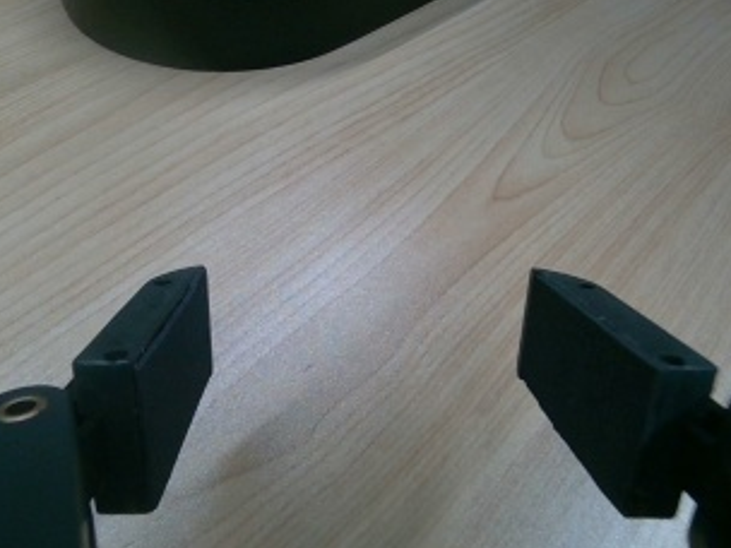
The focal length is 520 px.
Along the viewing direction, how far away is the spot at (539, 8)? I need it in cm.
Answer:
25.1 cm
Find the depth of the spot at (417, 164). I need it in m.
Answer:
0.179 m
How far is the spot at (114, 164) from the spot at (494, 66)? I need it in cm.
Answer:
15.3 cm
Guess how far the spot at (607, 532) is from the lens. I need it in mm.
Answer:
116 mm
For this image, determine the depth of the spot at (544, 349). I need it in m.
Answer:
0.095 m
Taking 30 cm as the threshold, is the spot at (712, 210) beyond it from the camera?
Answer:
no
